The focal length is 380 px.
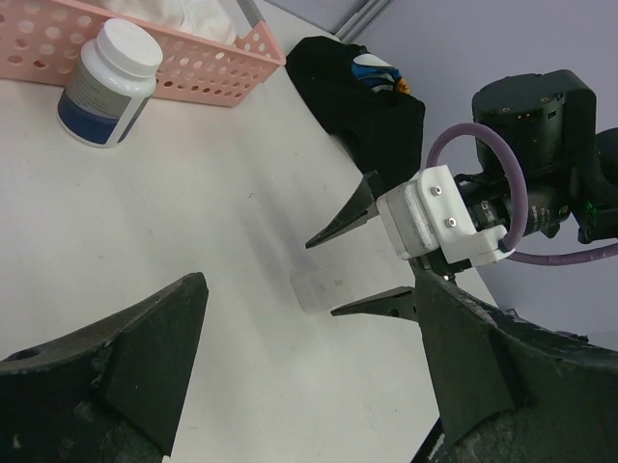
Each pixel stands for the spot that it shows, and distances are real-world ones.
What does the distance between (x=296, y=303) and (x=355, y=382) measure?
0.315ft

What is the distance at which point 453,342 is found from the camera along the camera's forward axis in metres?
0.108

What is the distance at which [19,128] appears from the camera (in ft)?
0.842

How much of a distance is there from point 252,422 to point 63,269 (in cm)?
16.5

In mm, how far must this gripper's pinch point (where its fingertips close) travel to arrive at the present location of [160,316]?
61

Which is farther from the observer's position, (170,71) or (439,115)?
(439,115)

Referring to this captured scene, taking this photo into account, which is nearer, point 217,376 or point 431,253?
point 431,253

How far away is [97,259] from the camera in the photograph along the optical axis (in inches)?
9.86

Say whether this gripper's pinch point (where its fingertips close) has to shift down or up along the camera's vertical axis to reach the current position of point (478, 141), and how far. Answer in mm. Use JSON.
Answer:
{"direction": "up", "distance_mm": 81}

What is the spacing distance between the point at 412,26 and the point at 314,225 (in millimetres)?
626

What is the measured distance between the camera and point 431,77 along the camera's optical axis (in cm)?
81.8

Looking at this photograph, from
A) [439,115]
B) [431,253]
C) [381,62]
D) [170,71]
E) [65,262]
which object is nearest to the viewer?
[431,253]

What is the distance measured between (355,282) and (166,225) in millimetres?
229

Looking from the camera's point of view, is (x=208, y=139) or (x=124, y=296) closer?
(x=124, y=296)

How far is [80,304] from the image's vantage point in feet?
0.756

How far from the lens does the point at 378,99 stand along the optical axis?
2.143 feet

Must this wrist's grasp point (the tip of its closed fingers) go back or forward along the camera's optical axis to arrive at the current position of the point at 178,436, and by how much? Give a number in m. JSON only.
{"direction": "forward", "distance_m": 0.084}

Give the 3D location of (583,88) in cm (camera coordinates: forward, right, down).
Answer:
(22.0, 15.9, -8.4)

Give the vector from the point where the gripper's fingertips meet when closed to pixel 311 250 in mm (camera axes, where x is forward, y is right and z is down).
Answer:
(267, -1, 2)

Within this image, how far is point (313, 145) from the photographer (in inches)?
21.04

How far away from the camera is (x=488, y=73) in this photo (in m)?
0.753

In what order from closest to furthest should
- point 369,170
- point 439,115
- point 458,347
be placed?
1. point 458,347
2. point 369,170
3. point 439,115

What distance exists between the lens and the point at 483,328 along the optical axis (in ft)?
0.293

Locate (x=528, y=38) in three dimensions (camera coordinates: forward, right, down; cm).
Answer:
(70.3, 40.4, -36.4)

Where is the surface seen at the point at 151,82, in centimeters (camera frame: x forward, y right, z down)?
(26.8, -11.7, -10.6)

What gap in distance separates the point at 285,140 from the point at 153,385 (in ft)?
1.383

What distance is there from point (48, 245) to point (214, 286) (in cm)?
11.8
